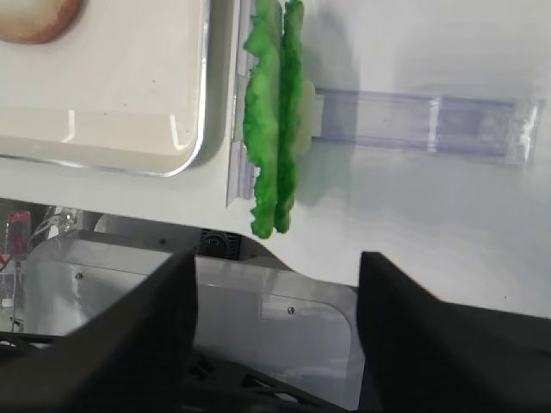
(1) How far is the spot at (228, 70) from where the picture was taken?
Solution: 277 mm
(2) Along the viewing direction, how far away is the spot at (532, 138)?
Solution: 254 mm
(3) Distance of the spot at (244, 361) from the lens?
Solution: 572 mm
(4) Tell me the distance from the viewpoint to the spot at (339, 251).
Solution: 289 mm
(5) how far away is the spot at (333, 266) from the camera in this shot
Solution: 292 mm
(6) how far away is the spot at (192, 131) from the camera in this shot
Solution: 285 mm
